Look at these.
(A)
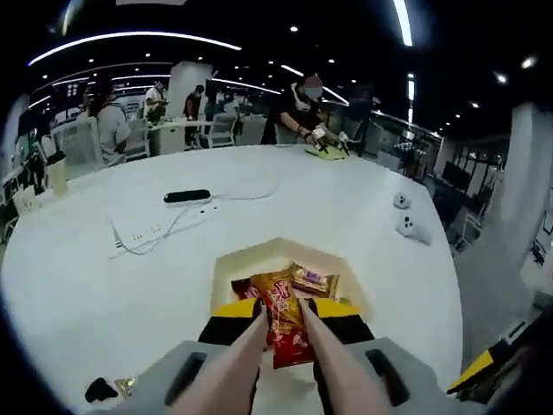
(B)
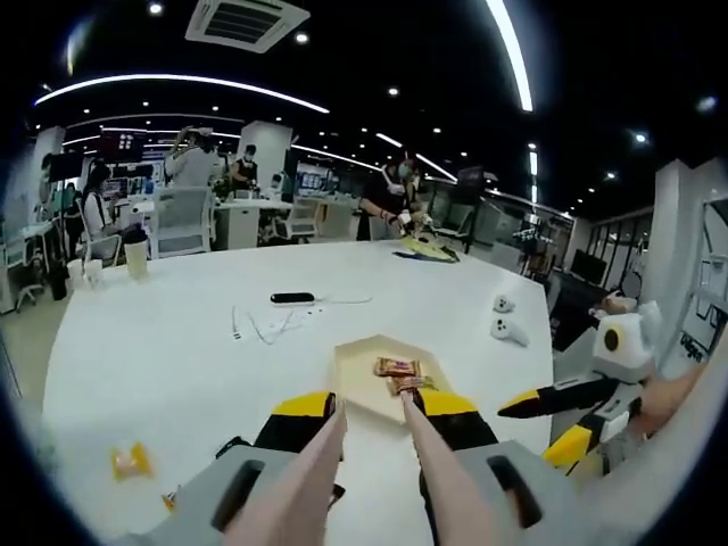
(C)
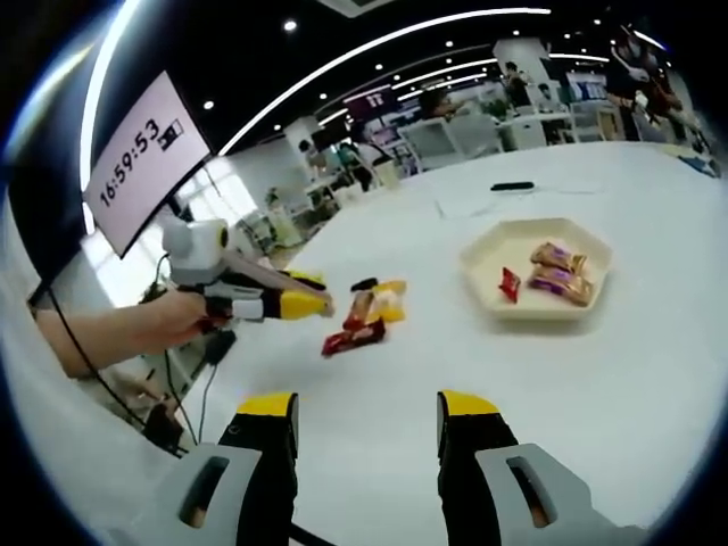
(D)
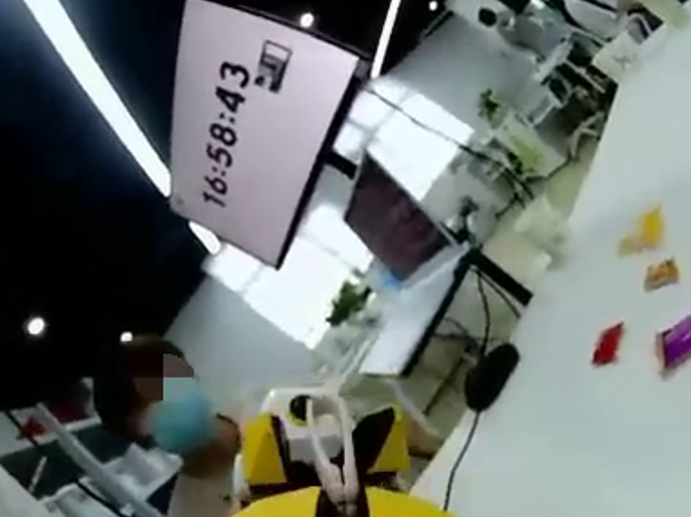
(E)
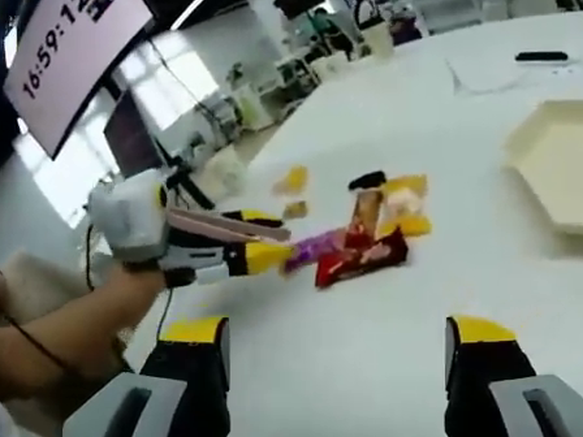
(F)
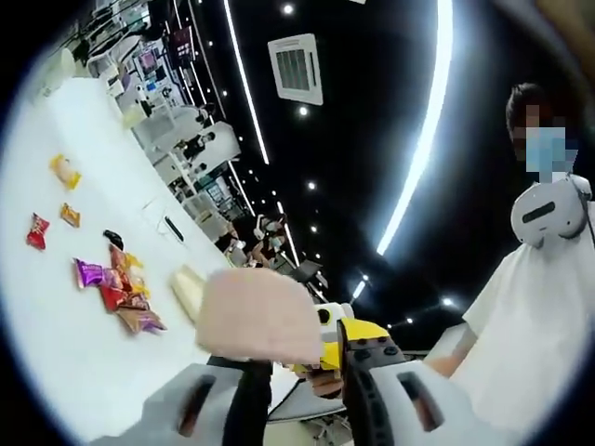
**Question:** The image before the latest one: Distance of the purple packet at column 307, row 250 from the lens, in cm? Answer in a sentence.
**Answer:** I'd estimate 29.8 cm.

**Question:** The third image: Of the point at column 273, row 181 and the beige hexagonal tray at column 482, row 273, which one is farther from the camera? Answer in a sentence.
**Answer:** My answer is the point at column 273, row 181.

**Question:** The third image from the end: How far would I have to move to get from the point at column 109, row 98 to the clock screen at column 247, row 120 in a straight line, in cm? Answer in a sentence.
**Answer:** That's roughly 150.1 cm.

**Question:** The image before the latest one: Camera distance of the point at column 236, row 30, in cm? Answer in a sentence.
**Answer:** It's 428.2 cm away.

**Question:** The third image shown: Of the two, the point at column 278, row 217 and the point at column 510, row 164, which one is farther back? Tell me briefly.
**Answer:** The point at column 278, row 217, I'd say.

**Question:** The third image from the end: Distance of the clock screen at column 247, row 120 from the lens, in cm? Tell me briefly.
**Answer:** Roughly 67.7 cm from the viewpoint.

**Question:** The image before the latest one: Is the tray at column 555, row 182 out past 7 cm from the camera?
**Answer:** Yes

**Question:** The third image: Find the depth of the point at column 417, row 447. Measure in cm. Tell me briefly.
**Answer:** Estimated at 17.1 cm.

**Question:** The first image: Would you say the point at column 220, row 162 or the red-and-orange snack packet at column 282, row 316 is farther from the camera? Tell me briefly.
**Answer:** the point at column 220, row 162

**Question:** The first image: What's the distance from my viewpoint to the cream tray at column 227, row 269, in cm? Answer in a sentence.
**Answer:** It's about 23.9 cm away.

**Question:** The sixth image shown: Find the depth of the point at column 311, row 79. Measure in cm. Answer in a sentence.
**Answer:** That's 178.9 cm.

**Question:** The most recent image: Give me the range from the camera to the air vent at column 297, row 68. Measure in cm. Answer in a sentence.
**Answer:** That's 179.8 cm.

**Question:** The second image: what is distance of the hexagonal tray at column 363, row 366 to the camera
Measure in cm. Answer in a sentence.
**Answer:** The hexagonal tray at column 363, row 366 sits about 42.6 cm away.

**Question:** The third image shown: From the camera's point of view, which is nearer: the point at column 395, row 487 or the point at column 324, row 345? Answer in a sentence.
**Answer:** The point at column 395, row 487 is closer.

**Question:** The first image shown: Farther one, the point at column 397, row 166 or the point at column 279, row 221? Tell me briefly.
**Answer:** the point at column 397, row 166

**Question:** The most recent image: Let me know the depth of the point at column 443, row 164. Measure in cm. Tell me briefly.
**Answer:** Roughly 162.4 cm from the viewpoint.

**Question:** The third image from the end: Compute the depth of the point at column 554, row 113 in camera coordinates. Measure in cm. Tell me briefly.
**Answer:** Approximately 310.9 cm.

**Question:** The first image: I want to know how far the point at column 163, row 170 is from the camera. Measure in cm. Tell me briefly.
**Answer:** Depth: 58.1 cm.

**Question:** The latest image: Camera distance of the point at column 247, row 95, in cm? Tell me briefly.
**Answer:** Estimated at 316.0 cm.

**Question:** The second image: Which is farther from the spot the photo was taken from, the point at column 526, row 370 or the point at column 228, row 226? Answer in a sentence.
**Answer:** I'd go with the point at column 228, row 226.

